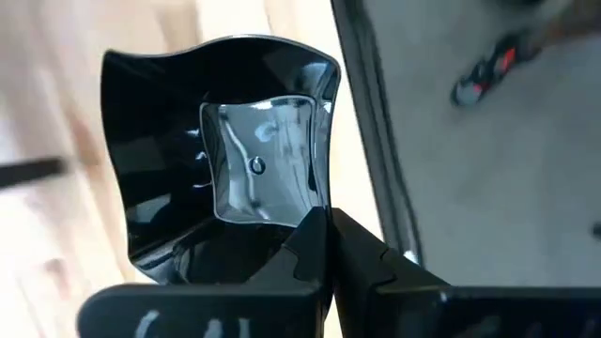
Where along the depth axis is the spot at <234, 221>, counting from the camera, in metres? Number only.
0.151
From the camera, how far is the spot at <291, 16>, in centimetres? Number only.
23.5
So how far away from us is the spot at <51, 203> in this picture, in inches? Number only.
9.7
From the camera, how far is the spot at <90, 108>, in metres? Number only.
0.237
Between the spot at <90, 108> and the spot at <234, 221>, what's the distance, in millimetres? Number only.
175
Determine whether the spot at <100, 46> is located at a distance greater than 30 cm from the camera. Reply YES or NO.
NO
